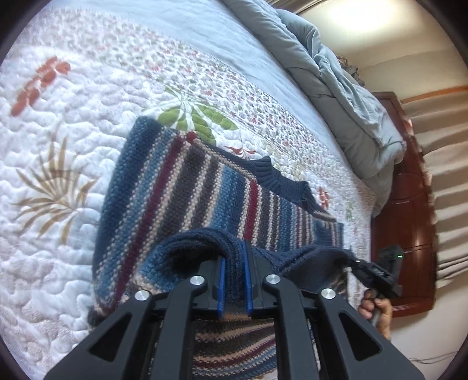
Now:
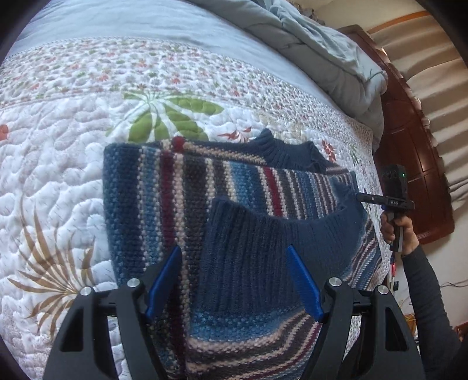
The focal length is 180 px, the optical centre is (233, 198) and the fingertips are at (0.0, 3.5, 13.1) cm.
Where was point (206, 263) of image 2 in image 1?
[176, 224]
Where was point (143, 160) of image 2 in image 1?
[161, 135]
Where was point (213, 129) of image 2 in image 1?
[222, 140]
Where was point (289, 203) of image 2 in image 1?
[264, 218]
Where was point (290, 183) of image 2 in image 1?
[271, 203]
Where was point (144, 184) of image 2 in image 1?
[155, 151]
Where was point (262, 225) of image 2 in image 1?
[232, 220]
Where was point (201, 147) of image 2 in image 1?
[207, 147]
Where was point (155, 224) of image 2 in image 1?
[151, 180]
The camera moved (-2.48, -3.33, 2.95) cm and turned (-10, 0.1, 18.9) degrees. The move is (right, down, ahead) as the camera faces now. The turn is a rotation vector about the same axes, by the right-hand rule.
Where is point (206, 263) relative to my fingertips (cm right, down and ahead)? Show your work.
In image 1: (176, 224)
Lens distortion: small
With the camera's turn undone = (176, 224) rotated by (10, -0.1, -18.9) degrees = (183, 210)
Parallax in y = 210 - 263 = -53 px
Pixels from centre = 210 - 198 = 12 px
Depth = (focal length * move down - pixels from centre * move ahead) / parallax = (180 * (-3.33) - 12 * 2.95) / (-53) = (-599.4 - 35.4) / (-53) = -634.8 / (-53) = 12.0 cm
Right of the camera: about -1.9 cm
Down from the camera: about 4.6 cm
From the fingertips = (right, down, depth) - fingertips = (-1.9, 4.6, 12.0) - (0.0, 3.5, 13.1) = (-1.9, 1.1, -1.1) cm
Between the fingers? yes
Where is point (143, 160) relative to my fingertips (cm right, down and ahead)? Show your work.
In image 1: (161, 135)
Lens distortion: noticeable, but triangulation still works here
With the camera's turn undone = (161, 135) rotated by (10, -0.1, -18.9) degrees = (133, 127)
Parallax in y = 127 - 160 = -33 px
Pixels from centre = 127 - 198 = -71 px
Depth = (focal length * move down - pixels from centre * move ahead) / parallax = (180 * (-3.33) - (-71) * 2.95) / (-33) = (-599.4 - (-209.45)) / (-33) = -389.95 / (-33) = 11.8 cm
Right of the camera: about -6.6 cm
Down from the camera: about -2.8 cm
From the fingertips = (right, down, depth) - fingertips = (-6.6, -2.8, 11.8) - (0.0, 3.5, 13.1) = (-6.6, -6.3, -1.3) cm
Between the fingers? no
